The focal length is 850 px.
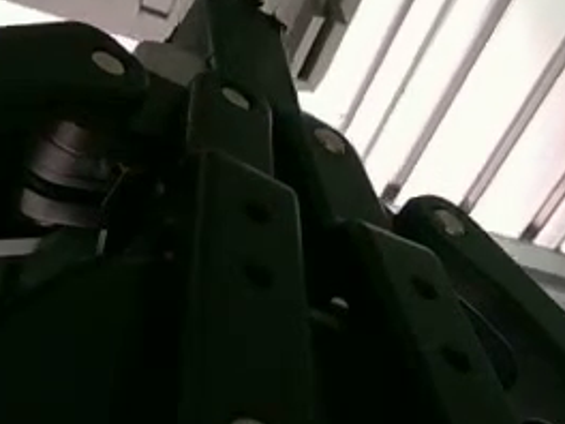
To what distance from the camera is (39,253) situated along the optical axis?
106mm

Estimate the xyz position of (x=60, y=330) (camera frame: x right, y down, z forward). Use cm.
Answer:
(-2.0, 1.1, 7.6)

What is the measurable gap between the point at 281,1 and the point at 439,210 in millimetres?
250

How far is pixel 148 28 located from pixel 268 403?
0.311 meters

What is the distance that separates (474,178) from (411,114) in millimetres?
52

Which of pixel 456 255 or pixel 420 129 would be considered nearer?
pixel 456 255

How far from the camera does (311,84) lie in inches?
14.64

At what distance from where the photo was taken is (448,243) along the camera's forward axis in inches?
4.71

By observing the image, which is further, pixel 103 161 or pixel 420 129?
pixel 420 129

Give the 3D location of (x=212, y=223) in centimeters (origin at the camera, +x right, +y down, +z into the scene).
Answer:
(-0.7, 0.1, 8.8)

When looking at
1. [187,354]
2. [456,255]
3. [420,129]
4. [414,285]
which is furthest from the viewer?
[420,129]

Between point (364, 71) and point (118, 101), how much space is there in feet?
0.986

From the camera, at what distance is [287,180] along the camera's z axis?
123mm

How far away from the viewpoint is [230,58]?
14.0 cm

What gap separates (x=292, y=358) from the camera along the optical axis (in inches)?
3.07

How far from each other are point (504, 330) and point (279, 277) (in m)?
0.040

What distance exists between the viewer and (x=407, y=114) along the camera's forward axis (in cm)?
41.4

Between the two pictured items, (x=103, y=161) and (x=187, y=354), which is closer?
(x=187, y=354)

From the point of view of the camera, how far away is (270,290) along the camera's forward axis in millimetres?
84

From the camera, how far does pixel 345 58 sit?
1.282 feet

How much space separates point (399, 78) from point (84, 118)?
0.311 meters

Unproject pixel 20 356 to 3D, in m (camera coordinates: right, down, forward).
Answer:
(-0.022, 0.012, 0.071)

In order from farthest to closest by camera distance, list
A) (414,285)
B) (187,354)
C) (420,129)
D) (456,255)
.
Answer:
(420,129) → (456,255) → (414,285) → (187,354)
